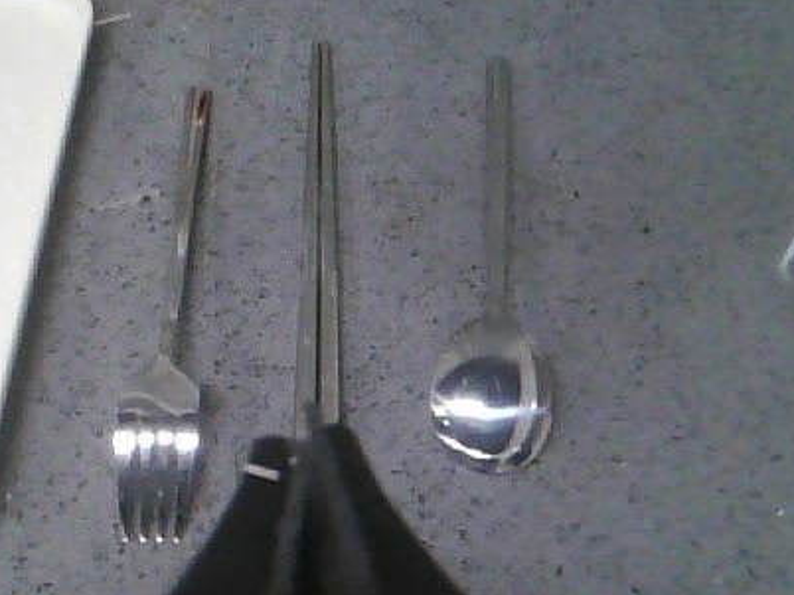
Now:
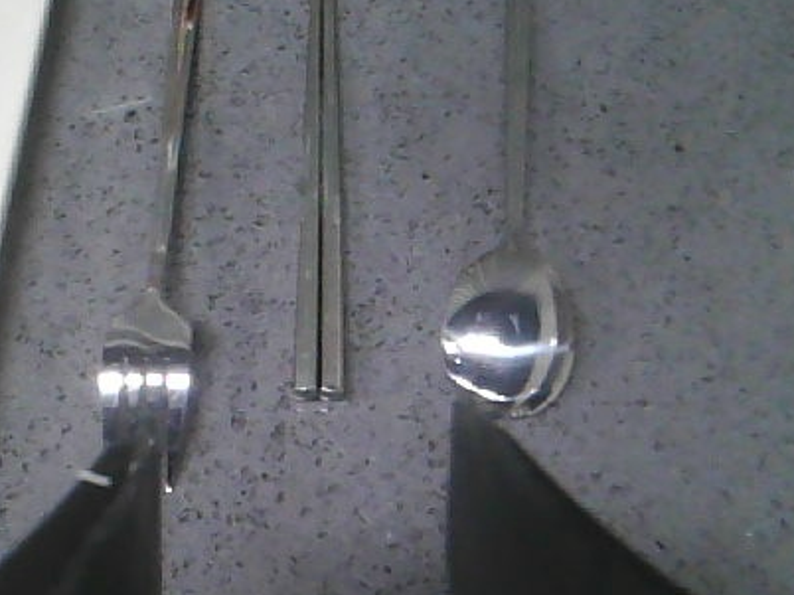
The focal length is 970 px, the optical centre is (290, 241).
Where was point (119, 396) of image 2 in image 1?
[132, 454]
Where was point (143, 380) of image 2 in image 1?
[154, 439]
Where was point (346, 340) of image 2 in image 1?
[342, 402]
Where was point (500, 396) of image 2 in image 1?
[485, 454]
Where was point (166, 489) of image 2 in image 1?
[175, 539]
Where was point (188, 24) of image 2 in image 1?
[198, 120]
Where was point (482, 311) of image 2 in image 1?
[468, 376]
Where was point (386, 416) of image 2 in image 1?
[379, 471]
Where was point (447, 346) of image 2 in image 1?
[435, 409]
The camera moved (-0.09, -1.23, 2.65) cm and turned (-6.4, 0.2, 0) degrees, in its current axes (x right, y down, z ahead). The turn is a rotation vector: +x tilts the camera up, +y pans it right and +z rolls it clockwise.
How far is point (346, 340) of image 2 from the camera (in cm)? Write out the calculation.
Same point in image 1: (342, 402)
Lens distortion: small
With the camera's turn undone = (342, 402) rotated by (6.4, -0.2, 0) degrees = (338, 292)
Disparity in y = 292 - 340 = -48 px
Pixels from centre = 292 - 241 = 51 px
Depth = (focal length * move down - pixels from centre * move ahead) / disparity = (970 * (-1.23) - 51 * 2.65) / (-48) = (-1193.1 - 135.15) / (-48) = -1328.25 / (-48) = 27.7 cm
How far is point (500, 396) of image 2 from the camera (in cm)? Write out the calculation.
Same point in image 1: (485, 454)
Lens distortion: small
With the camera's turn undone = (485, 454) rotated by (6.4, -0.2, 0) degrees = (478, 343)
Disparity in y = 343 - 396 = -53 px
Pixels from centre = 343 - 241 = 102 px
Depth = (focal length * move down - pixels from centre * move ahead) / disparity = (970 * (-1.23) - 102 * 2.65) / (-53) = (-1193.1 - 270.3) / (-53) = -1463.4 / (-53) = 27.6 cm
